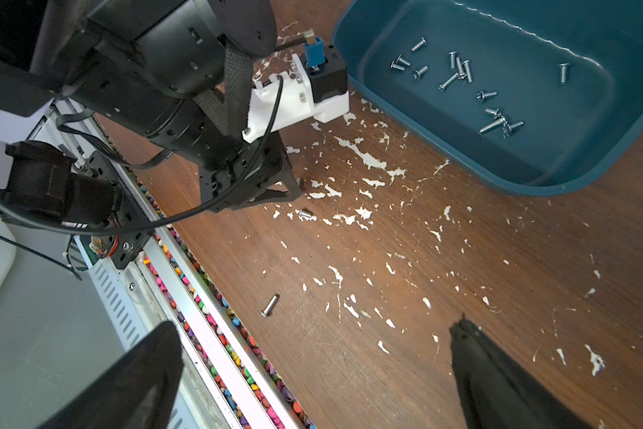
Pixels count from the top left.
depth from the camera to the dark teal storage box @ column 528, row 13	278 mm
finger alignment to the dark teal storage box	200 mm right and 88 mm up
